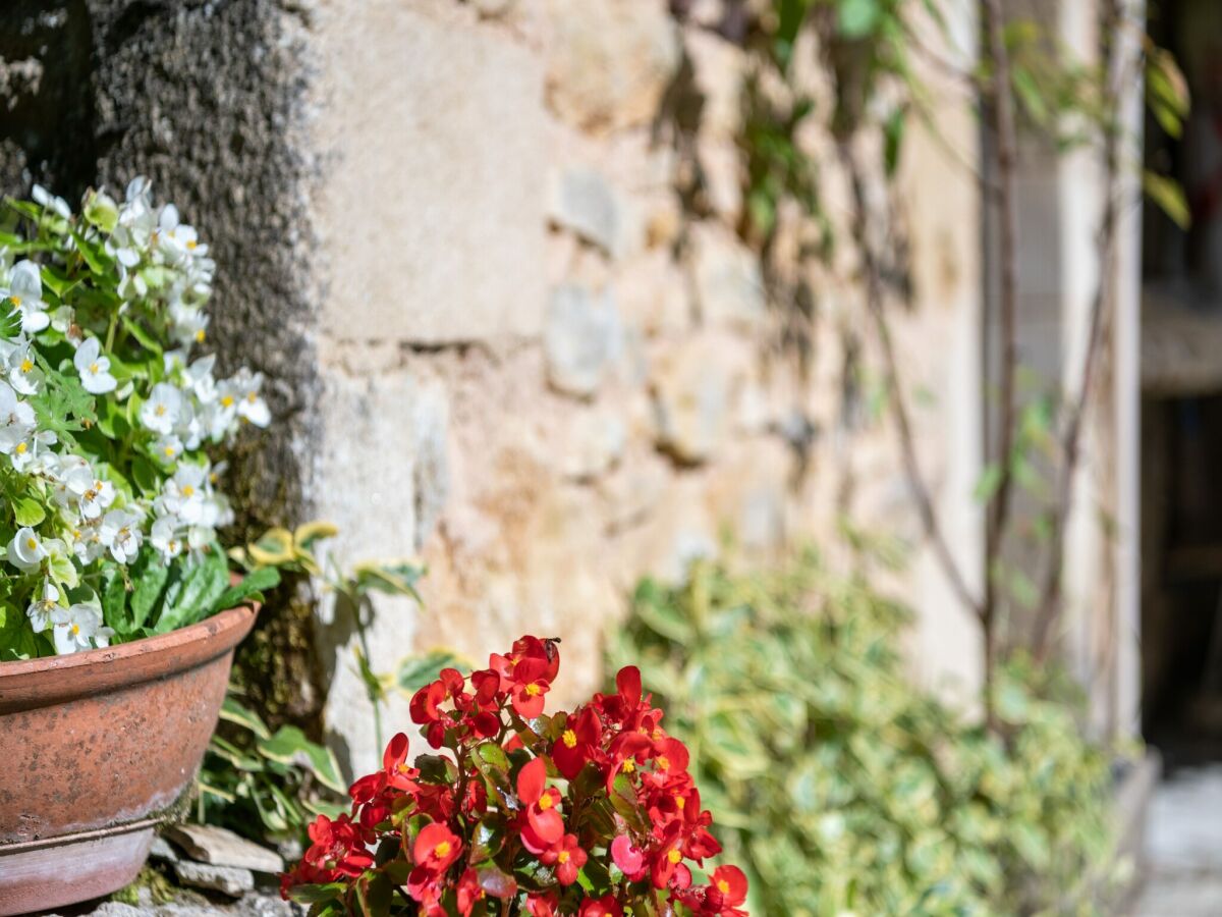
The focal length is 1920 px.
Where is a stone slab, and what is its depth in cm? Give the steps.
Position in the image: (222, 848)
Opposite edges: (161, 829), (283, 866)
Size in the image = sqrt((283 - 161)^2 + (866 - 829)^2) = 127 px
Real size ≈ 8.7 cm
Distance = focal length * real size / size in the image = 1920 * 8.7 / 127 = 131.5 cm
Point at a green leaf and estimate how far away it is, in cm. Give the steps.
Position in the image: (195, 591)
Opposite edges: (160, 632), (224, 552)
Size in the image = sqrt((224 - 160)^2 + (632 - 552)^2) = 102 px
Real size ≈ 6.8 cm
Distance = focal length * real size / size in the image = 1920 * 6.8 / 102 = 128.0 cm
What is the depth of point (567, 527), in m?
1.778
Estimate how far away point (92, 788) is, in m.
1.171
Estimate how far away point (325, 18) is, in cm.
136.6
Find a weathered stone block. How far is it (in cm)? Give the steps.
Position in the image: (375, 524)
Opposite edges: (353, 765), (390, 373)
Size in the image = sqrt((390 - 353)^2 + (765 - 373)^2) = 394 px
Real size ≈ 29.3 cm
Distance = focal length * real size / size in the image = 1920 * 29.3 / 394 = 142.8 cm
